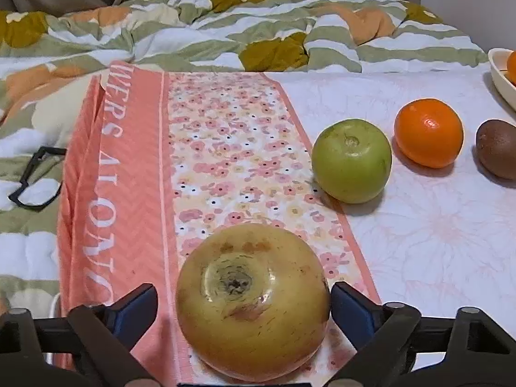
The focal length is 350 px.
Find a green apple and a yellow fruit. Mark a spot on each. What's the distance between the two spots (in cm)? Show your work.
Green apple: pixel (352, 154), depth ~ 19.4 cm
Yellow fruit: pixel (252, 300), depth ~ 12.5 cm
Gap across the image ~ 9.0 cm
Depth gap = 19.4 - 12.5 = 6.9 cm
Distance = sqrt(gap across the image**2 + depth gap**2) = sqrt(9.0**2 + 6.9**2) = 11.3 cm
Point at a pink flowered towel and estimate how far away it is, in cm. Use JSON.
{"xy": [173, 158], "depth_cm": 25.3}
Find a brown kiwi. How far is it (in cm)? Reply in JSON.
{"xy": [506, 152], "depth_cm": 21.2}
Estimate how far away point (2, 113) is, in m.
0.61
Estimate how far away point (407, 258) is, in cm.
19.6
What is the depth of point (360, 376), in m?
0.07
